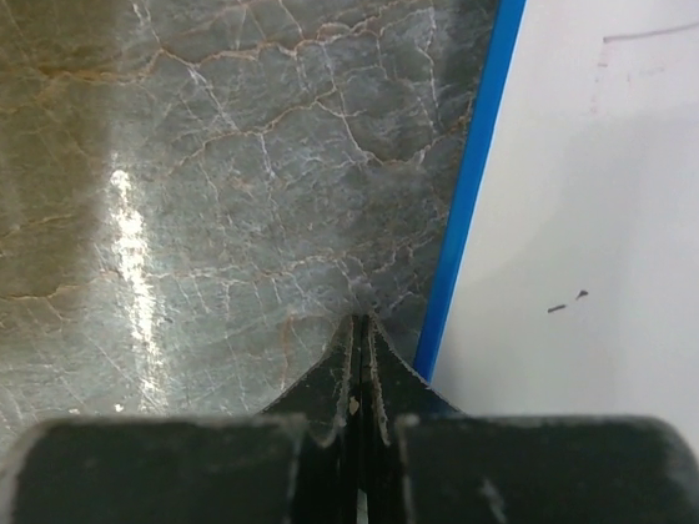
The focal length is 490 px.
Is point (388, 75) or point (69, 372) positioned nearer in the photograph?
point (388, 75)

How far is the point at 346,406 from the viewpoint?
8.3 centimetres

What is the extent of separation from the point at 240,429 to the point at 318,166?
0.359 ft

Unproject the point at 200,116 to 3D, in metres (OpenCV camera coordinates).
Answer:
(-0.039, -0.039, 0.131)

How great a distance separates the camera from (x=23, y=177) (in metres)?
0.133

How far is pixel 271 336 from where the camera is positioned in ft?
0.500

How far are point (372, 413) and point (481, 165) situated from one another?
0.219 ft

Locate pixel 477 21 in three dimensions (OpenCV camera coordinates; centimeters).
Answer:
(3.4, -6.4, 12.8)

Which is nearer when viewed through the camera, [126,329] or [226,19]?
[226,19]

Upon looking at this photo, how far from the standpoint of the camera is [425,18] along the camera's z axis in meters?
0.127

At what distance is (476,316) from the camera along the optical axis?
137mm

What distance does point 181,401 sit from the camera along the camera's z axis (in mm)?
157

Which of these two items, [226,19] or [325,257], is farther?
[325,257]

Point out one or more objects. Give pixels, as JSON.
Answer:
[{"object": "faint grey stroke", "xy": [655, 33]}]

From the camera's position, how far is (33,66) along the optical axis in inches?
4.91

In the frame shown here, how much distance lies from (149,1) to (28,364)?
11.0 cm

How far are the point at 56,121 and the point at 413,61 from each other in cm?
9.5

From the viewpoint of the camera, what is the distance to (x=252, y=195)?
13.8cm
